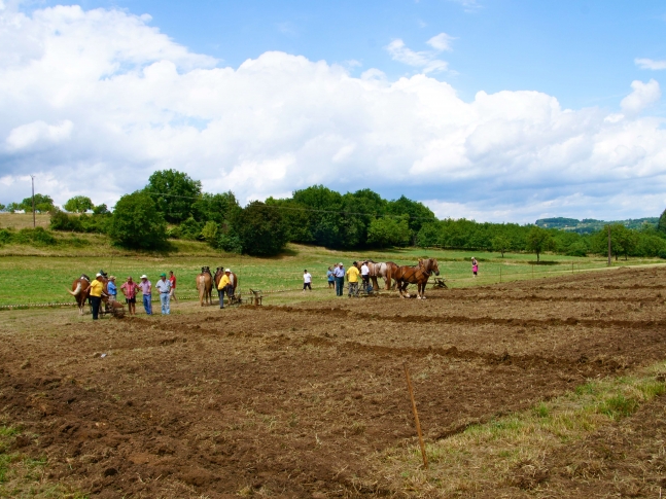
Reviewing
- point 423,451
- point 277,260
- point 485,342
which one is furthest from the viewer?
point 277,260

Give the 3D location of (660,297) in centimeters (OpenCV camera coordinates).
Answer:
(1262, 187, 2197)

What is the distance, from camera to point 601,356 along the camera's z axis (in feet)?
36.6

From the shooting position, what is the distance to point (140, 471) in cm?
597

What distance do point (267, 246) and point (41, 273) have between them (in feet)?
102

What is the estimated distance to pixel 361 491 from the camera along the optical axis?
18.2ft

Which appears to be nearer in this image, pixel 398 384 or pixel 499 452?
pixel 499 452

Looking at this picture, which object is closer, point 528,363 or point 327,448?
point 327,448

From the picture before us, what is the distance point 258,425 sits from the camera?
7608mm

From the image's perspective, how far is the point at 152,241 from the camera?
6751 cm

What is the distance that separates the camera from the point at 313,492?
5548 mm

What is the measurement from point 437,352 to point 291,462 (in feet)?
22.0

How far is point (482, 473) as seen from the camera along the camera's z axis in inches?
230

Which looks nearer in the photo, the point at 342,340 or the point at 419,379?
the point at 419,379

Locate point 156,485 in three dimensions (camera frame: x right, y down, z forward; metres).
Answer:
(-1.78, 2.38, 5.67)

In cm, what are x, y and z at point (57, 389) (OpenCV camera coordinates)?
(-466, 236, 944)

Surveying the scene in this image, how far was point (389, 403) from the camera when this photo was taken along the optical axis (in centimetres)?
845

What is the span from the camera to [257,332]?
53.0ft

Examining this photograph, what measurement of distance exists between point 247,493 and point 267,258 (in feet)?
214

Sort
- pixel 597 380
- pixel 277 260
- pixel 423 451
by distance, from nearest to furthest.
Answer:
1. pixel 423 451
2. pixel 597 380
3. pixel 277 260

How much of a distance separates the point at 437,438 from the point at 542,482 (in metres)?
1.57

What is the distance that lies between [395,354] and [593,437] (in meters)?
6.01

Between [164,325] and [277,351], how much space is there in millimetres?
6724
